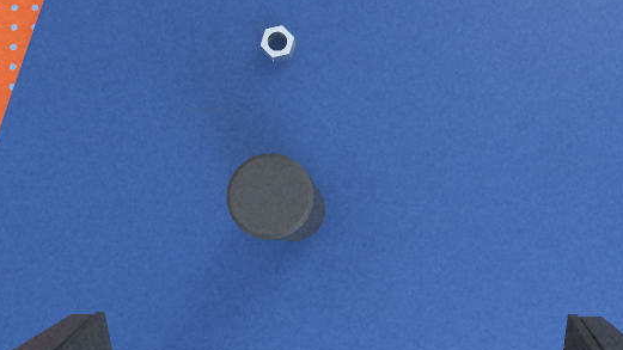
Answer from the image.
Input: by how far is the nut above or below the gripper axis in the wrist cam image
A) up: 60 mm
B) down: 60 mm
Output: A
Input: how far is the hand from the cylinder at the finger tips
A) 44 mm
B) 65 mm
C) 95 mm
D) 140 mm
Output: B
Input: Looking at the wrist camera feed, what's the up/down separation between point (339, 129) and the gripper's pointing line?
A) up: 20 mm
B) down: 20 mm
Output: A
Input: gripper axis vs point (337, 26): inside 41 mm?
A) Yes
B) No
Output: B
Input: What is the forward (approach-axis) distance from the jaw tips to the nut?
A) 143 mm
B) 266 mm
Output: A
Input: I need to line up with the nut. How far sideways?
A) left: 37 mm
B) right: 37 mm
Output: A
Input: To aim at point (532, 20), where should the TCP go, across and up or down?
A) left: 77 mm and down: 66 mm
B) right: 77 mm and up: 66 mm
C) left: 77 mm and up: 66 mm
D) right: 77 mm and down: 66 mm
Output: B
